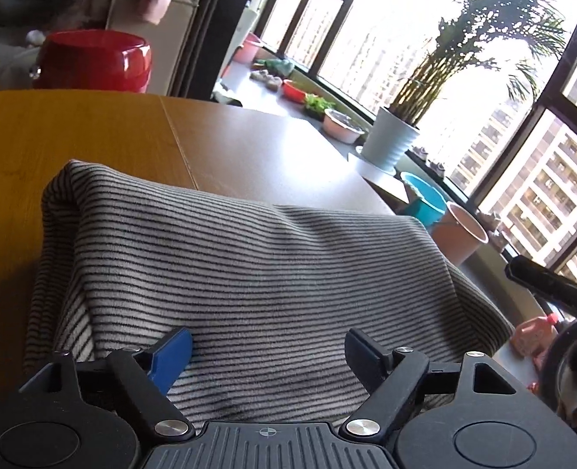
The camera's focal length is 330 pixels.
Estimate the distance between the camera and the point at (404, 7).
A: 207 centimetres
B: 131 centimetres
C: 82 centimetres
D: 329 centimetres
A: 207 centimetres
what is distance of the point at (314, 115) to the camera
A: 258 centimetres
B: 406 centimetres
A: 258 centimetres
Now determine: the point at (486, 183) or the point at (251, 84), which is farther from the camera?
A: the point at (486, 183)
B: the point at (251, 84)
B: the point at (251, 84)
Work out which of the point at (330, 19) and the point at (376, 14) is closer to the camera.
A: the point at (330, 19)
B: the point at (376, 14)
B: the point at (376, 14)
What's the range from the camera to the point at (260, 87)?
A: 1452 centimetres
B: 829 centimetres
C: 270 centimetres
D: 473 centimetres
C: 270 centimetres
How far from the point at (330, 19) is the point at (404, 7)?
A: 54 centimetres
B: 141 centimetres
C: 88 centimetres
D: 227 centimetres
C: 88 centimetres
